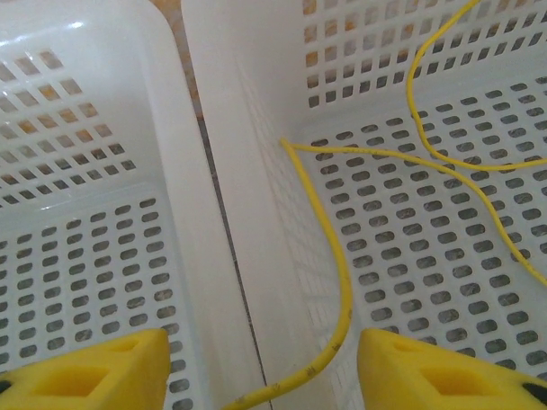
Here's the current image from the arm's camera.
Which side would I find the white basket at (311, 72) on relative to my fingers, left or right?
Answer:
right
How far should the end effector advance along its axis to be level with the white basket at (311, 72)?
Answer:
13.6 centimeters
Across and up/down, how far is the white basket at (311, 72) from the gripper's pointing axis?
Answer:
right by 2.6 centimeters, then up by 5.8 centimeters
